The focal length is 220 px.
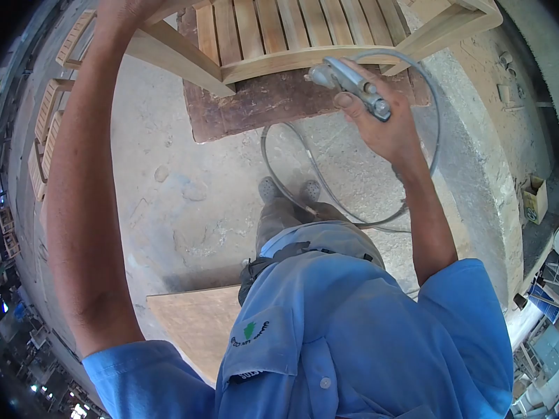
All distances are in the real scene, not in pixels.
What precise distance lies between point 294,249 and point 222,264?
107.4 cm

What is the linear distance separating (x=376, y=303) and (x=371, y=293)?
0.026m

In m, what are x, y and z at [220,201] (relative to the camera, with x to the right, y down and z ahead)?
(-0.360, -0.052, 1.269)

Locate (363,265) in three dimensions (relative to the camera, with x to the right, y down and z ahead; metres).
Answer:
(0.151, 0.101, 0.356)

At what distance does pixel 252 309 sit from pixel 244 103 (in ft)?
1.652

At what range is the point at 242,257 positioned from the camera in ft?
4.548

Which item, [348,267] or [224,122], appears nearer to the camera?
[348,267]

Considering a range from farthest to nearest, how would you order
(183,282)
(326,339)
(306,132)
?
(183,282), (306,132), (326,339)

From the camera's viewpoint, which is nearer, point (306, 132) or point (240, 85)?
point (240, 85)

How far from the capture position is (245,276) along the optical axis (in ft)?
1.807

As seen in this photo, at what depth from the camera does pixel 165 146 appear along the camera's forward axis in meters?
1.190

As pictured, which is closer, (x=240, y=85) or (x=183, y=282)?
(x=240, y=85)

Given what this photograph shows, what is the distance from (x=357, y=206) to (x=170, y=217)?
3.989ft

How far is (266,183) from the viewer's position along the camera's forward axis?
1.187m

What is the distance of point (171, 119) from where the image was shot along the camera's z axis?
1153 mm

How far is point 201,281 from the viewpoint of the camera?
1448 millimetres

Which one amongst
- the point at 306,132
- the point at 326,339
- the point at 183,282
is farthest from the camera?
the point at 183,282

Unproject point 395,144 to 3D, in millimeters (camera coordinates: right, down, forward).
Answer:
(124, -71, 201)

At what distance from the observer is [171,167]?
4.044ft

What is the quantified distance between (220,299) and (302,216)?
696 mm

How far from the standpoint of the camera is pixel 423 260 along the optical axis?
0.267 m

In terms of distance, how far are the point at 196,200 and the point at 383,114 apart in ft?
4.116

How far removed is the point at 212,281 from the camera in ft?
4.752
